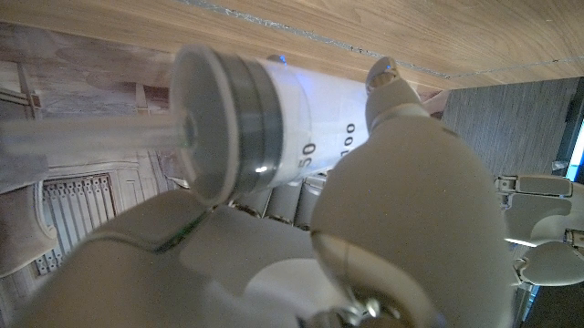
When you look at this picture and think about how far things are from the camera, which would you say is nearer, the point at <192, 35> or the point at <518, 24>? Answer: point at <518, 24>
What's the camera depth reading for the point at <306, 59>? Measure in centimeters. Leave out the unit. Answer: 48.0
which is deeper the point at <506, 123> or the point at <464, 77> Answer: point at <506, 123>
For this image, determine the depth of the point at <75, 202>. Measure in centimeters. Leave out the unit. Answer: 44.4
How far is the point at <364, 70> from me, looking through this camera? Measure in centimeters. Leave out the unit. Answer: 54.5
